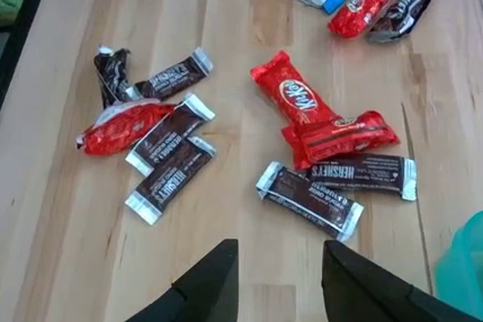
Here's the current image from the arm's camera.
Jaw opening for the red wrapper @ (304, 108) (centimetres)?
approximately 3 centimetres
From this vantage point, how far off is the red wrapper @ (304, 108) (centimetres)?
approximately 29 centimetres
